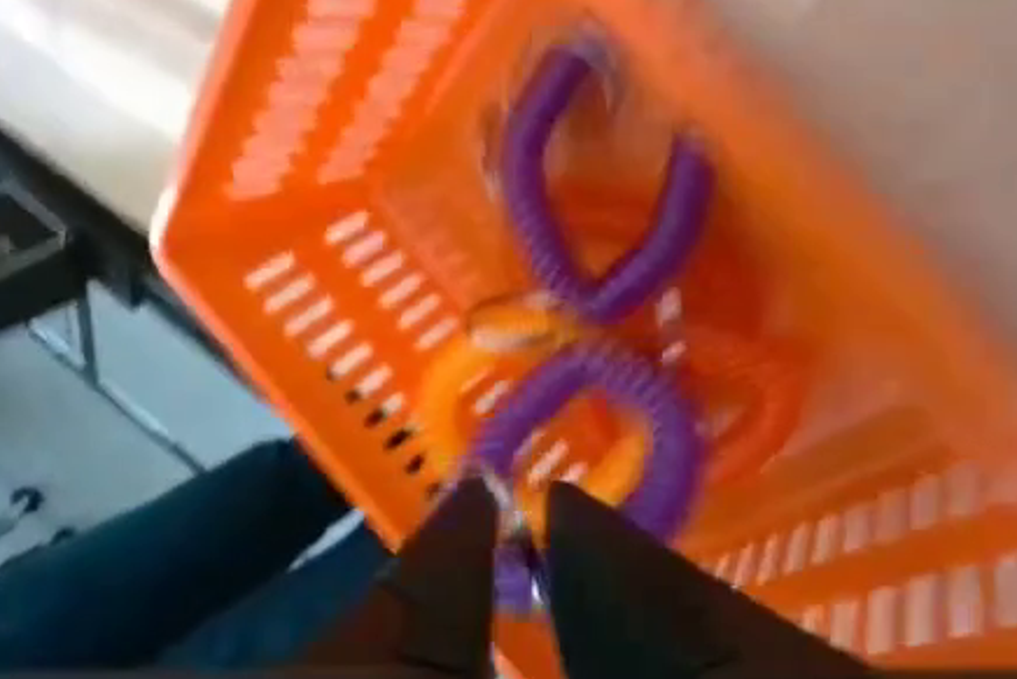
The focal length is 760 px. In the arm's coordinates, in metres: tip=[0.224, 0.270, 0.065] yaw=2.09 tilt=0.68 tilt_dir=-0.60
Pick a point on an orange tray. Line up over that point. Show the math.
Orange tray: at (910, 533)
Where the gripper would land: (641, 385)
Error right in the picture ≈ 0.048 m
Error up in the picture ≈ -0.024 m
Picture right, in the arm's axes = (cos(yaw), sin(yaw)) = (cos(2.09), sin(2.09)) = (-0.496, 0.868)
Picture up, in the arm's axes = (-sin(yaw), cos(yaw)) = (-0.868, -0.496)
Move = error right × picture right + error up × picture up = 0.048 × (-0.496, 0.868) + (-0.024) × (-0.868, -0.496) = (-0.003, 0.054) m
Goal = tip + move = (0.224, 0.270) + (-0.003, 0.054) = (0.221, 0.324) m
Distance to move = √((-0.003)² + 0.054²) = 0.054 m
Lined up before the move (within 0.02 m)? 0.054 ≥ 0.02, so no
